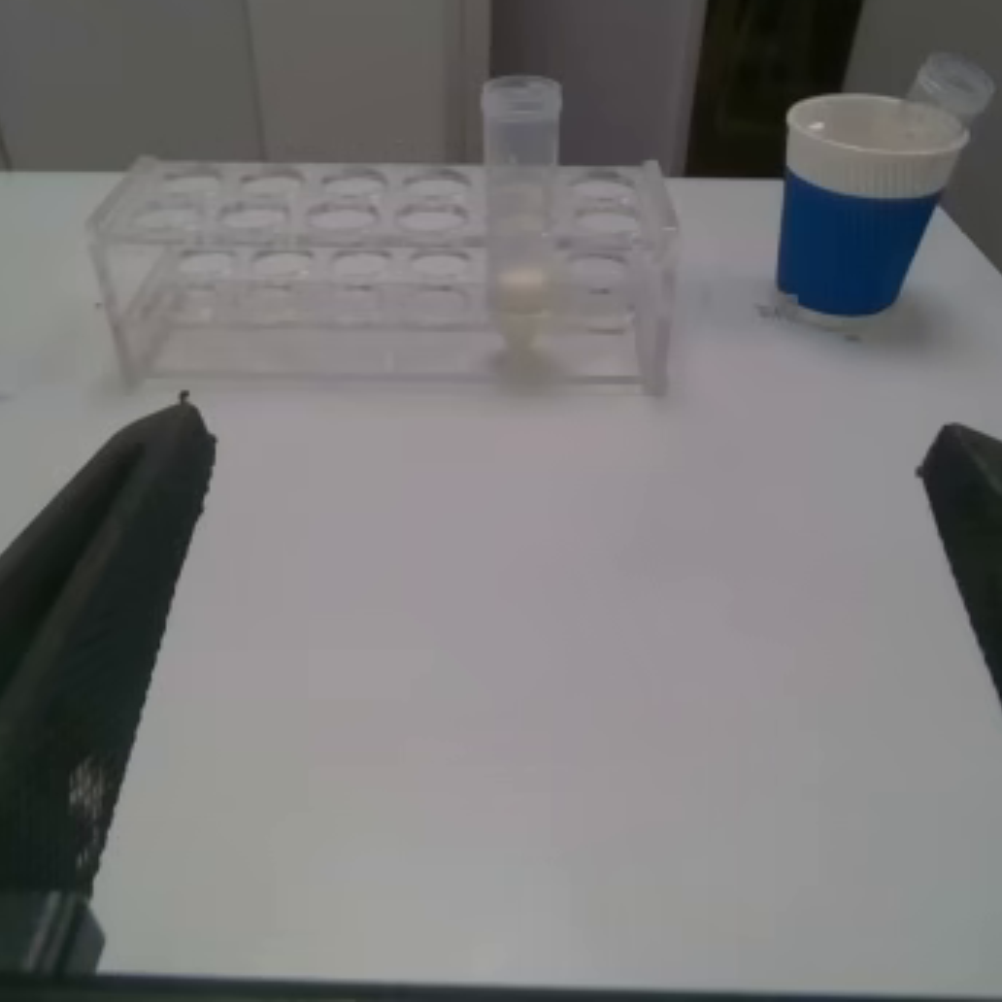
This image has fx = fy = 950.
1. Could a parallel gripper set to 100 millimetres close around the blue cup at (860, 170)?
yes
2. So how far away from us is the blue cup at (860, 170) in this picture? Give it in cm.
The depth is 40.2 centimetres.
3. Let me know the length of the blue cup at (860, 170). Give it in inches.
4.1 inches.
